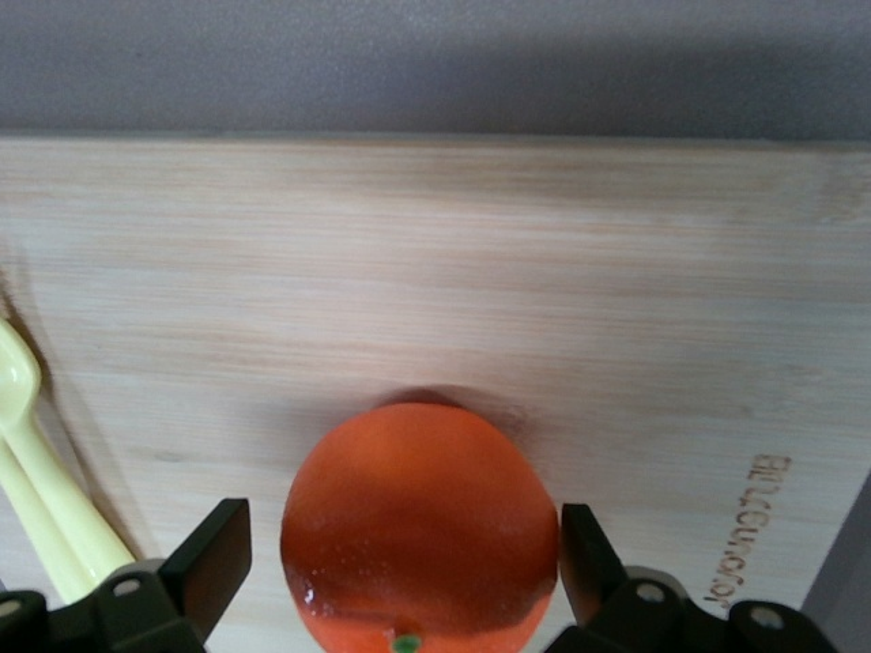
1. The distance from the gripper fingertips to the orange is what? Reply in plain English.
About 4.8 centimetres from the orange.
